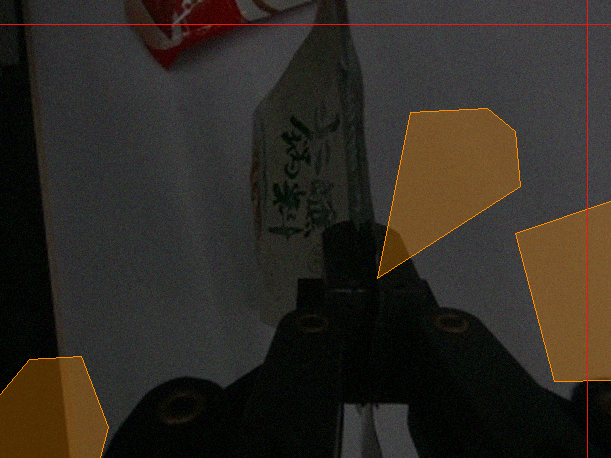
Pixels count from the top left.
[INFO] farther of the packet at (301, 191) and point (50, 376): Point (50, 376)
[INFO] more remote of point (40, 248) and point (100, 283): Point (40, 248)
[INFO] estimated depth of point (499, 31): 299 mm
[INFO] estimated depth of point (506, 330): 246 mm
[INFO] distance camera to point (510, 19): 302 mm
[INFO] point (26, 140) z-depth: 315 mm
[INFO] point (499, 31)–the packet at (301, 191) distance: 248 mm
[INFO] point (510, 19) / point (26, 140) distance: 373 mm
